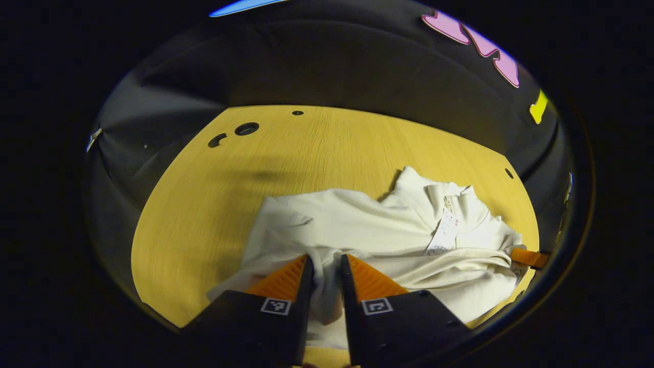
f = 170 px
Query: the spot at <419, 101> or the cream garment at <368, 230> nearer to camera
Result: The cream garment at <368, 230>
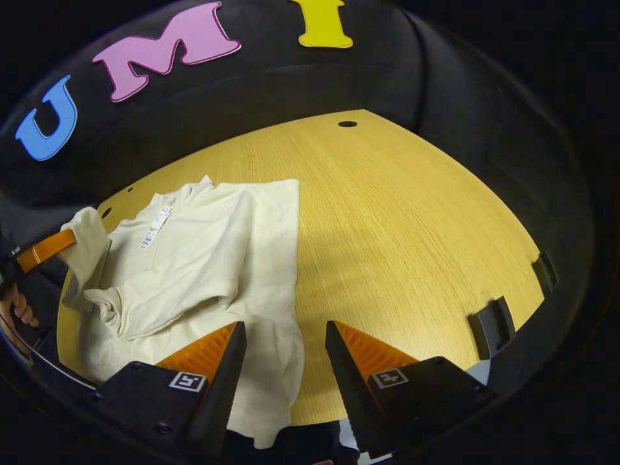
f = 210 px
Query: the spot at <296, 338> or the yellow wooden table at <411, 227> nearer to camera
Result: The spot at <296, 338>
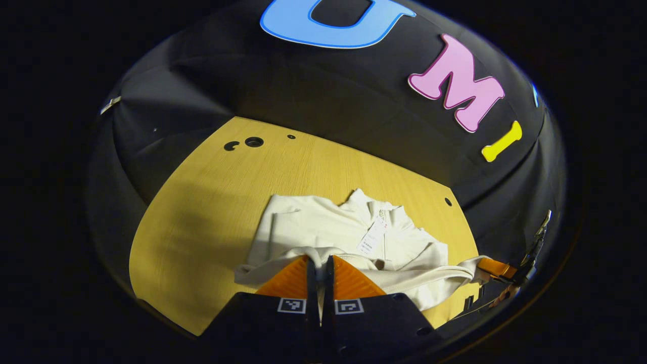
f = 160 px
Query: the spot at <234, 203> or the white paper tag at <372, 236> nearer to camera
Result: The spot at <234, 203>
